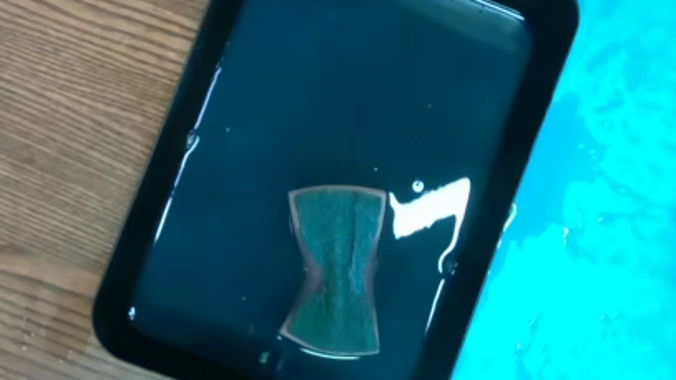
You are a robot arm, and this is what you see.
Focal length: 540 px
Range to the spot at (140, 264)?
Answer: I'd estimate 30.2 centimeters.
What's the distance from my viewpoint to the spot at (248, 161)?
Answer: Roughly 31.3 centimeters from the viewpoint.
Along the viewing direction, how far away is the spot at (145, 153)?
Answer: Looks like 31.2 centimeters.
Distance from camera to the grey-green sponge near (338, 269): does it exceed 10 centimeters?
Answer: Yes
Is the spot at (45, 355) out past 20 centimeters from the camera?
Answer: Yes
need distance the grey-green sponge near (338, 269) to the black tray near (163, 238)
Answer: Somewhere around 10.3 centimeters.
